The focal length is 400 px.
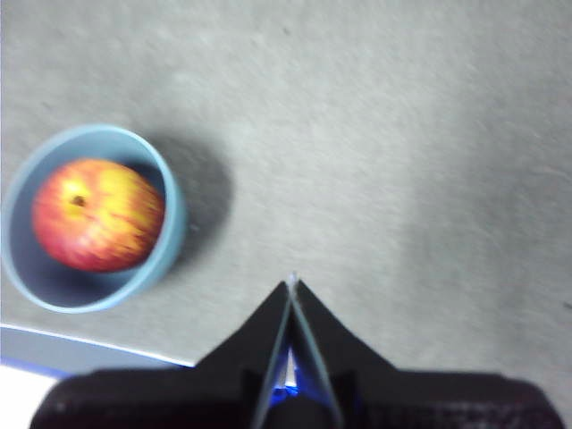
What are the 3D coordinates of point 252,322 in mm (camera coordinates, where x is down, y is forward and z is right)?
(27, 99, -10)

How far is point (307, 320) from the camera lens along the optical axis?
100 mm

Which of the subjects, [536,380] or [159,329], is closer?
[536,380]

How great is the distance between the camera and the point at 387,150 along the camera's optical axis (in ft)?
0.929

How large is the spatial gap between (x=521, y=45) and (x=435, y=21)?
0.061 meters

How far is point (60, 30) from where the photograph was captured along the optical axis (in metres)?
0.371

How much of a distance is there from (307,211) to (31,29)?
0.324 m

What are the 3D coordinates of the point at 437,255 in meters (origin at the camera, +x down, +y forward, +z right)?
(0.027, 0.260, 0.093)

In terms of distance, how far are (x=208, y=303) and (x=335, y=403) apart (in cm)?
22.7

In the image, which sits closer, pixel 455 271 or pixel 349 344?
pixel 349 344

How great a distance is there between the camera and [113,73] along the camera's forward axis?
34.8 centimetres

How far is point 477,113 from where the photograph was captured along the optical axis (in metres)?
0.276

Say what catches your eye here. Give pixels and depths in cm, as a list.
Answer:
- apple (99,215): 24.4 cm
- bowl (171,242): 25.7 cm

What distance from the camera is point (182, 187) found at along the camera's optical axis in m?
0.310

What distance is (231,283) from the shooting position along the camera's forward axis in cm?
28.4

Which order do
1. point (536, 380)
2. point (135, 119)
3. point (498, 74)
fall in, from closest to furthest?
point (536, 380) → point (498, 74) → point (135, 119)

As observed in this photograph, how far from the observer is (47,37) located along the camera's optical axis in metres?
0.373

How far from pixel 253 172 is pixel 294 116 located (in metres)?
0.052
